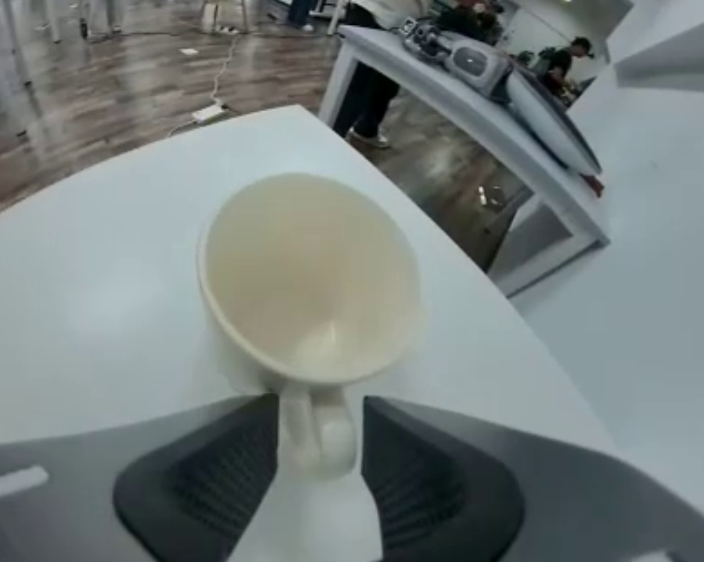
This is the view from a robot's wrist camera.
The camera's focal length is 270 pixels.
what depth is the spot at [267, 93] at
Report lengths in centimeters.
152 cm

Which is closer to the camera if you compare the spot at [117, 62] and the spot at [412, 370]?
the spot at [412, 370]

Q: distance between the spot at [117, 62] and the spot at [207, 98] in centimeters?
93 cm

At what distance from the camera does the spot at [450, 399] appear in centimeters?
19 cm

